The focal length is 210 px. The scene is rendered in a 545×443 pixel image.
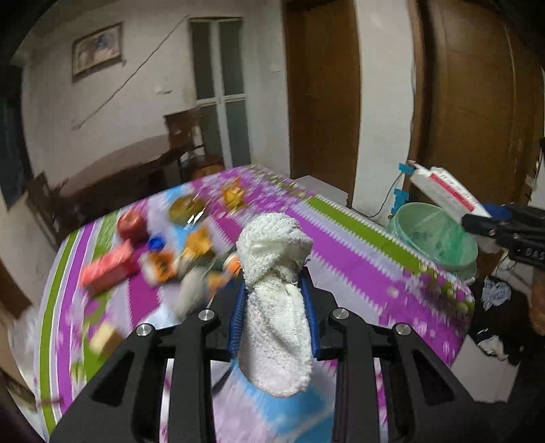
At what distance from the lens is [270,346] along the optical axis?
82mm

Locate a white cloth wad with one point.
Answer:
(276, 307)

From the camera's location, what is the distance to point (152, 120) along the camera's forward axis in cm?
172.8

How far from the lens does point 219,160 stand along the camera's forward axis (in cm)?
199.8

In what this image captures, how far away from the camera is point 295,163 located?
2.331 m

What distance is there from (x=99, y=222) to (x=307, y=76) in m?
2.236

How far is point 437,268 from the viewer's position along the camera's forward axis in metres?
0.284

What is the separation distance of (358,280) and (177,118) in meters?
2.250

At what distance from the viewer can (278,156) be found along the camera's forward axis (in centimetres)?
251.1

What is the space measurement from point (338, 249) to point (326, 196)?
179.9 cm

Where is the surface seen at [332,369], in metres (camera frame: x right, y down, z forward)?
(0.063, 0.158, 0.184)

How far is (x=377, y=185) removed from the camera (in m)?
1.506

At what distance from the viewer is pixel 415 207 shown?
48.0 cm

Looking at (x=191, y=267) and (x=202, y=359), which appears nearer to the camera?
(x=202, y=359)

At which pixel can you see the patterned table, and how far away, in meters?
(358, 235), 0.373 meters

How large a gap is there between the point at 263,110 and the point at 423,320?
2686 mm

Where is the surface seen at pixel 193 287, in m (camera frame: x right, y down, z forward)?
(-0.106, 0.080, 0.250)

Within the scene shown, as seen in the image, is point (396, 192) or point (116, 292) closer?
point (116, 292)

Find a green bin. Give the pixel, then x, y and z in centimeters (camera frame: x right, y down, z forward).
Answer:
(433, 235), at (47.1, 3.0, 49.5)

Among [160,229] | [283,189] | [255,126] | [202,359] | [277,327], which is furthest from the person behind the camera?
[255,126]
